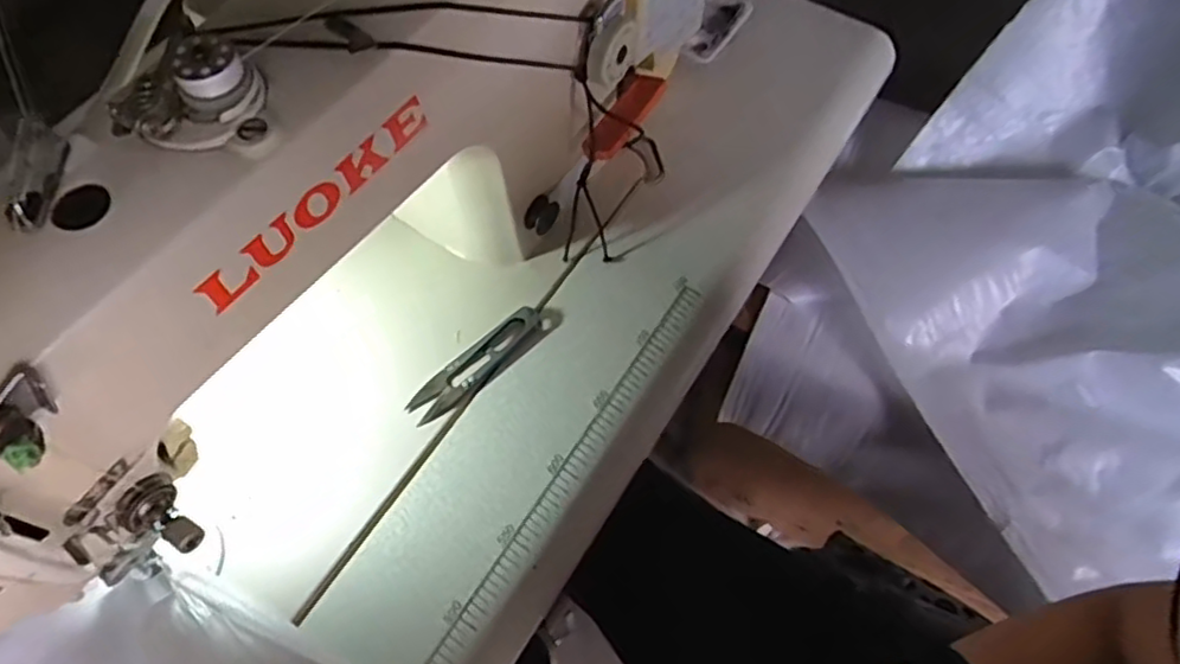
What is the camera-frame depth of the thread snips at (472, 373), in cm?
48.1
